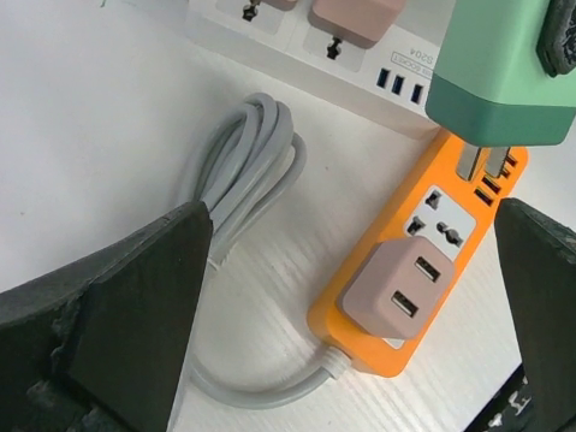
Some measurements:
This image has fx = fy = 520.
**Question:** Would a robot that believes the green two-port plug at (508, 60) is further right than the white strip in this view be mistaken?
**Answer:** no

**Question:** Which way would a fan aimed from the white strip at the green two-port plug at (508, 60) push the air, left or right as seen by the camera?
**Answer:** right

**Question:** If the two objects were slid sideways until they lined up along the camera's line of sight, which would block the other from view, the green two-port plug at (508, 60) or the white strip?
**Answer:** the green two-port plug

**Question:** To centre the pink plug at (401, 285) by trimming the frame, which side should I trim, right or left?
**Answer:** left

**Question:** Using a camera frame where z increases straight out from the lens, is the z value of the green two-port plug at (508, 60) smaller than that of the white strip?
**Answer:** yes

